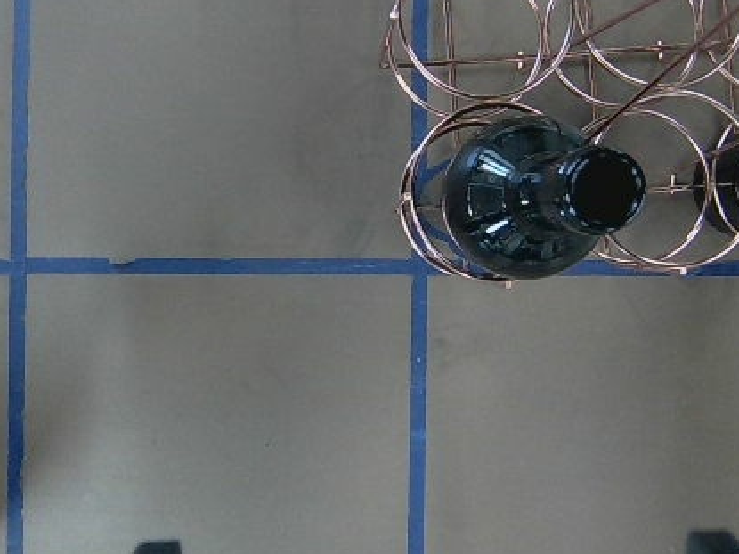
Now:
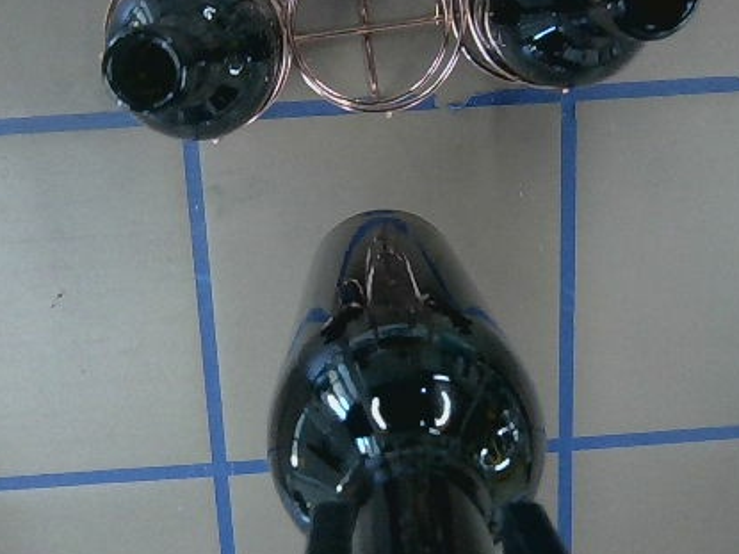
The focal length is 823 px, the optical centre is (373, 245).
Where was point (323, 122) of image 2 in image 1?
[554, 281]
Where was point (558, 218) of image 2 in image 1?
out of view
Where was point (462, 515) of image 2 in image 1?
moved
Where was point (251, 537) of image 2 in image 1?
out of view
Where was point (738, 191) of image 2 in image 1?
out of view
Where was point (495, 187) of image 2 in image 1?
[723, 358]
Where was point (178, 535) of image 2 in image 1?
out of view
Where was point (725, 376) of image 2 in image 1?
out of view
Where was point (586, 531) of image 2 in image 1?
out of view
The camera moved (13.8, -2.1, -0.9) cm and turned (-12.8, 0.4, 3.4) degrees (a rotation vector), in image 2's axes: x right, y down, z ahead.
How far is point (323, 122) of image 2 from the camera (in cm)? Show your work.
Same point in image 1: (554, 281)
Lens distortion: small
With the camera's turn undone = (554, 281) rotated by (12.8, -0.4, -3.4) degrees = (547, 85)
Shift in x = 547 − 323 = 224 px
Pixels from centre = 547 − 373 = 174 px
Depth = (focal length × move right − pixels from centre × move ahead) / shift = (823 × 13.8 − 174 × (-0.9)) / 224 = (11357.4 − (-156.6)) / 224 = 11514 / 224 = 51.4 cm
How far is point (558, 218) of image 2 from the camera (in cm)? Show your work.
Same point in image 1: out of view, so can't triangulate
Depth ≈ 53.5 cm
